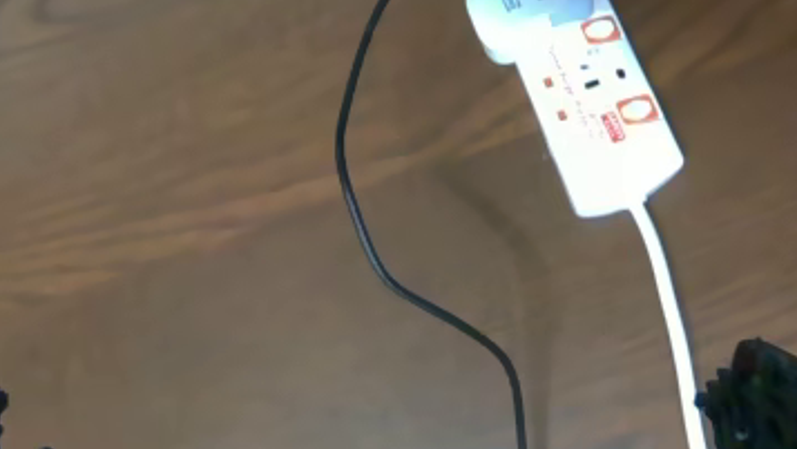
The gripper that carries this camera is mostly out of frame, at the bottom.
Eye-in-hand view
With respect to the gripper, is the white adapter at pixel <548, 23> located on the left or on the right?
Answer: right
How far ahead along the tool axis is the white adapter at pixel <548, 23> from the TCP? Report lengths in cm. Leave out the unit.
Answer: 33.3
